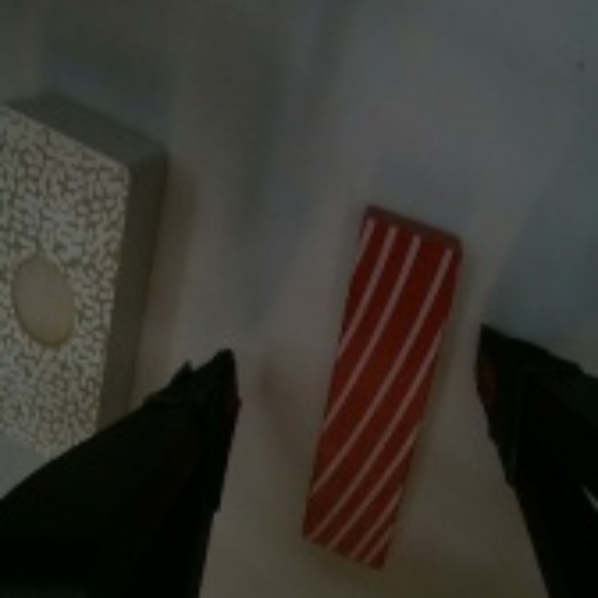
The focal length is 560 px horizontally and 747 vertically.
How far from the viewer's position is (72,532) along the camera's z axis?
76mm

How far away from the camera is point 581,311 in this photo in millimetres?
153

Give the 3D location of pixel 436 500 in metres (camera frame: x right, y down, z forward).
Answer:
(0.042, 0.047, 0.170)

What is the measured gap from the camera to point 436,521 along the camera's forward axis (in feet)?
0.564

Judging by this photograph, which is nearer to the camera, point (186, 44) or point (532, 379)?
point (532, 379)

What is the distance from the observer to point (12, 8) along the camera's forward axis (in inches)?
6.87

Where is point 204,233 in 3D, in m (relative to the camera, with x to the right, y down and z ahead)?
(-0.029, -0.015, 0.173)

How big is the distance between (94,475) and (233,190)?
0.307ft

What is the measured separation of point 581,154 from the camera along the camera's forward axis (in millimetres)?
145

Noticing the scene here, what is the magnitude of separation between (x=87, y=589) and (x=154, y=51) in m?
0.126

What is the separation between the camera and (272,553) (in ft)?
0.617

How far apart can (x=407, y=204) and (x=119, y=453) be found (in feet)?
0.317

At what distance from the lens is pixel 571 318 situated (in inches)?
6.05

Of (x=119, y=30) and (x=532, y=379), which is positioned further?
(x=119, y=30)

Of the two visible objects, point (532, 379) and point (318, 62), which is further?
point (318, 62)

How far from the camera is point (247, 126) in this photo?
6.48 inches

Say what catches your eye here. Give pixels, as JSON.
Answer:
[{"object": "salmon", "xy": [386, 386]}, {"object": "white board", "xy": [80, 226]}]
